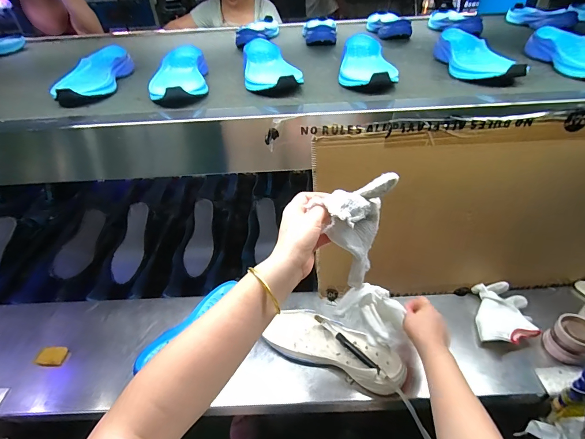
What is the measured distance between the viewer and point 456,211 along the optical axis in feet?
1.878

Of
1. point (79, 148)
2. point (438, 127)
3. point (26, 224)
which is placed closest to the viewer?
point (438, 127)

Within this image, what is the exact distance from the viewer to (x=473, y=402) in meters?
0.384

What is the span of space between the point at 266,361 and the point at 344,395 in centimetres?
15.8

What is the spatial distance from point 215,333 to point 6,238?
3.286 ft

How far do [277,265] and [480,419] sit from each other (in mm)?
284

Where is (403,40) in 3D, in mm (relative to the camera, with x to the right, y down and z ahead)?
(294, -473, 852)

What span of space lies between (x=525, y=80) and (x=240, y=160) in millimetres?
662

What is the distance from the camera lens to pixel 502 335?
0.603 m

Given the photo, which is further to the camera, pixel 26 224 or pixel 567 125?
pixel 26 224

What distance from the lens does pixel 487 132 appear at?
492mm

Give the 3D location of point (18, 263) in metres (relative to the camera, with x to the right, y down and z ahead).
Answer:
(-0.791, 0.127, 0.930)

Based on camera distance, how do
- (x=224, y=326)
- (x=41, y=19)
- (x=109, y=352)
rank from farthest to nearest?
(x=41, y=19) → (x=109, y=352) → (x=224, y=326)

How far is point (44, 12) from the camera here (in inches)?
57.30

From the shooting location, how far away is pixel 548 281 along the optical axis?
2.376 ft

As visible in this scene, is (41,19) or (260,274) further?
(41,19)

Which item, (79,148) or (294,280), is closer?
(294,280)

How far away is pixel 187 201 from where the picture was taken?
1.195 meters

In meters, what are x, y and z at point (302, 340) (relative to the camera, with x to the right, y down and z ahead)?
(0.019, 0.238, 0.634)

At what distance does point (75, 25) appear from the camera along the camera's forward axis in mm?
1485

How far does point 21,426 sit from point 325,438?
863 millimetres

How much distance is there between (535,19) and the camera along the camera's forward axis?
86.6cm

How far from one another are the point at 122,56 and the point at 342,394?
2.674 ft
